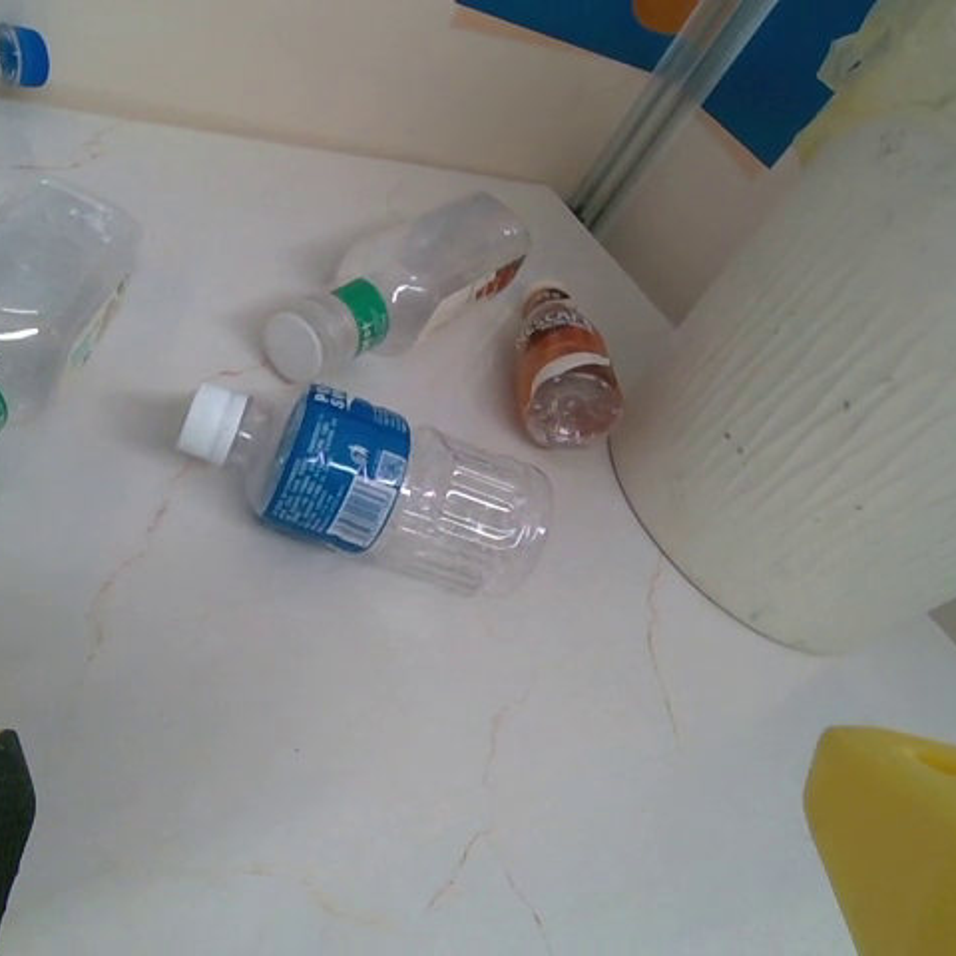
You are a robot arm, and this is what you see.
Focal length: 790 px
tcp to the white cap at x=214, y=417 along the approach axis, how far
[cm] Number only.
22.0
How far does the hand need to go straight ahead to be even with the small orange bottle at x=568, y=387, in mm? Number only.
351
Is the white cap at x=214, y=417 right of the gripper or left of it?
left
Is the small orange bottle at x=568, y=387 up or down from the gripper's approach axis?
down
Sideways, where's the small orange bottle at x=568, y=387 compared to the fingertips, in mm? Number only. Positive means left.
-89
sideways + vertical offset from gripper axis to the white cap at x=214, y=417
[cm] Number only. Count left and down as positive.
(7.8, 4.1)
